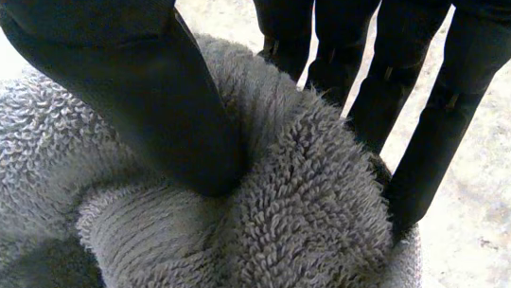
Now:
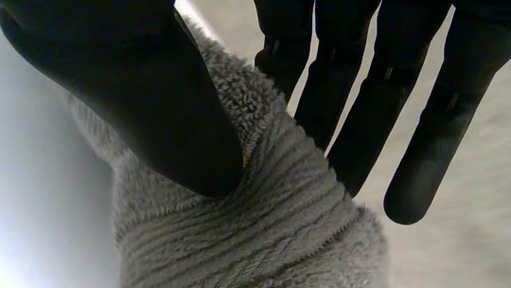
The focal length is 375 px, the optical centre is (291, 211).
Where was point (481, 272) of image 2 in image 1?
[479, 221]
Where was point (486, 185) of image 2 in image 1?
[466, 141]
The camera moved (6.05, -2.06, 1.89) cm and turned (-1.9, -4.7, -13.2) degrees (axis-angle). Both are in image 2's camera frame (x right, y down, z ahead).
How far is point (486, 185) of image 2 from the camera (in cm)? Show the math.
Match in image 1: (466, 141)
Lens distortion: small
Without the rotation = (466, 141) rotated by (1.9, 4.7, 13.2) degrees = (519, 172)
Shift in x = 519 - 486 = 33 px
Pixels from centre = 519 - 291 = 228 px
Depth = (focal length * move right - pixels from centre * move ahead) / shift = (375 * 6.05 - 228 * 1.89) / 33 = (2268.75 - 430.92) / 33 = 1837.83 / 33 = 55.7 cm
